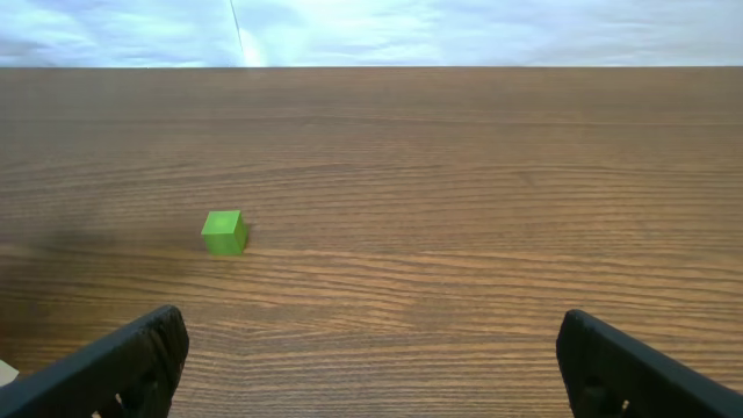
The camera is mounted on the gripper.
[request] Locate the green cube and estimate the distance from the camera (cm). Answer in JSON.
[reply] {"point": [223, 230], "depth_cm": 31}
